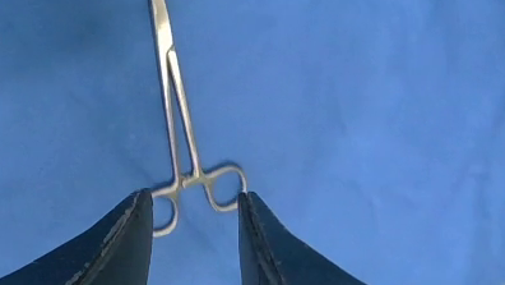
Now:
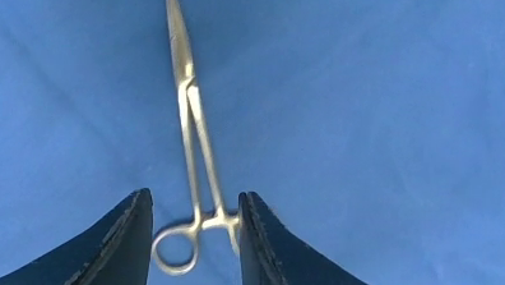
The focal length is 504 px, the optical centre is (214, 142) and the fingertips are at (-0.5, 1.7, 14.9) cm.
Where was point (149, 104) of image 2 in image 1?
[131, 71]
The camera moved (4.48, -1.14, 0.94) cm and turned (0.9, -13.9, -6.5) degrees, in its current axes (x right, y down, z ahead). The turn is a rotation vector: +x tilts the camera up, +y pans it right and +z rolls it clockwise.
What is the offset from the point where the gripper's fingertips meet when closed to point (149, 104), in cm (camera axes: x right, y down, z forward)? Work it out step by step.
Same point in image 1: (131, 71)
Lens distortion: small
Corrected for the turn = (131, 71) rotated by (-0.9, 13.9, 6.5) degrees = (262, 78)
Shift in x = 262 − 149 = 113 px
Pixels from centre = 262 − 214 = 48 px
Depth = (focal length × move right − pixels from centre × move ahead) / shift = (504 × 4.48 − 48 × 0.94) / 113 = (2257.92 − 45.12) / 113 = 2212.8 / 113 = 19.6 cm
Right of the camera = (x − centre x) × depth / focal length = (149 − 214) × 19.6 / 504 = -2.5 cm
Down from the camera = (y − centre y) × depth / focal length = (104 − 142) × 19.6 / 504 = -1.5 cm
From the fingertips = (right, down, depth) − fingertips = (-2.5, -1.5, 19.6) − (-0.5, 1.7, 14.9) = (-2.0, -3.2, 4.7) cm
Between the fingers? no
